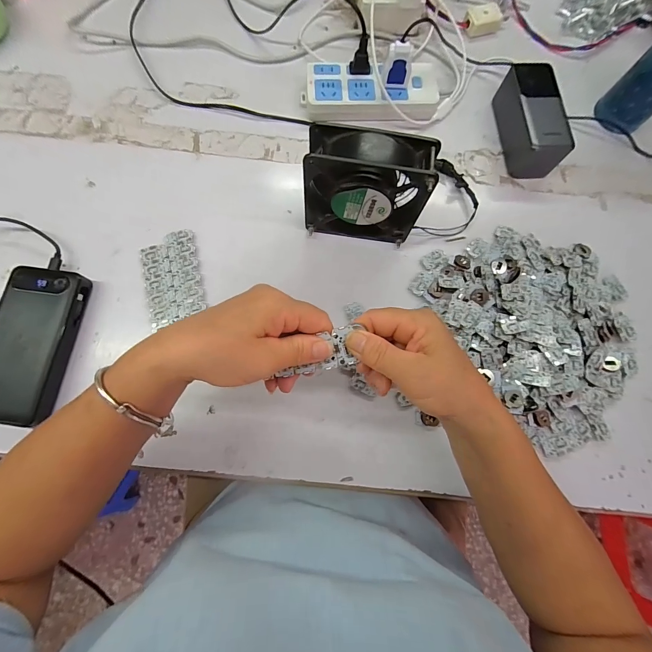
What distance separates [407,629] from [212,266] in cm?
35.5

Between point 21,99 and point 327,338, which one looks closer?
point 327,338

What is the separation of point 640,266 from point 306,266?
407 millimetres

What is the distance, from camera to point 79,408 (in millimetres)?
208

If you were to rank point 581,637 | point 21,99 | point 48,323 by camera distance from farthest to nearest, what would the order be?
1. point 21,99
2. point 48,323
3. point 581,637

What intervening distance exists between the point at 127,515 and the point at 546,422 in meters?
1.159

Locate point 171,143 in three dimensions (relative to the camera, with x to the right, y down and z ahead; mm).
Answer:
(-197, -232, 408)

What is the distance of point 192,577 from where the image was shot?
0.218 meters

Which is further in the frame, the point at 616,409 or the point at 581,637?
the point at 616,409

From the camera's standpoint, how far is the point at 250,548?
247 mm

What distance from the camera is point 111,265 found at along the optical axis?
1.202 feet

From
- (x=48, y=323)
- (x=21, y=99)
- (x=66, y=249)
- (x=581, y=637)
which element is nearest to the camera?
(x=581, y=637)

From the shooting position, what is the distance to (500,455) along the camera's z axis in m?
0.236

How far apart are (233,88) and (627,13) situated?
0.594 metres

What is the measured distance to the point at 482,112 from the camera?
1.435 ft

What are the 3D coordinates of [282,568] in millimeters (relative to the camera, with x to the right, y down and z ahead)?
(-32, 174, 230)

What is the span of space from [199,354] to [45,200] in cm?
35.4

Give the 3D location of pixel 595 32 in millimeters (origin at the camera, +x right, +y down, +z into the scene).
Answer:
(397, -431, 471)

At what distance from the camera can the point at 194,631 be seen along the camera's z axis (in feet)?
0.589

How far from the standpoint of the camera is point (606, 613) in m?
0.219

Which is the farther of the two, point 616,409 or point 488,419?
point 616,409

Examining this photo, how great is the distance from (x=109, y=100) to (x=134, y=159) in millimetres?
98

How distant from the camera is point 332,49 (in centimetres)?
46.0
